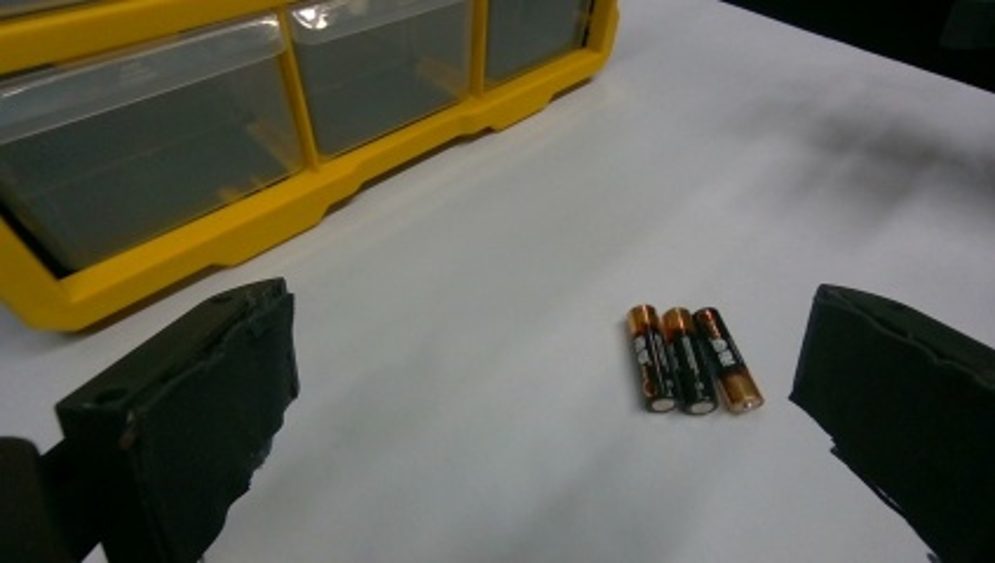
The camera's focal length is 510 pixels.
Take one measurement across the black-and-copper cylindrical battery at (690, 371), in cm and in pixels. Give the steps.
True span: about 4.9 cm
Endpoints: (675, 308), (701, 412)
Span in pixels = sqrt((701 - 675)^2 + (412 - 308)^2) = 107 px
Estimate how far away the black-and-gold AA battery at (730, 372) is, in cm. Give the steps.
True span: about 4.9 cm
Endpoints: (699, 310), (748, 408)
Span in pixels = sqrt((748 - 699)^2 + (408 - 310)^2) = 110 px
Distance = focal length * true span / span in pixels = 510 * 4.9 / 110 = 22.7 cm
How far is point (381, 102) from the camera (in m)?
0.280
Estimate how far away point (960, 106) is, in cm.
42.7
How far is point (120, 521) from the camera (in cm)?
5.7
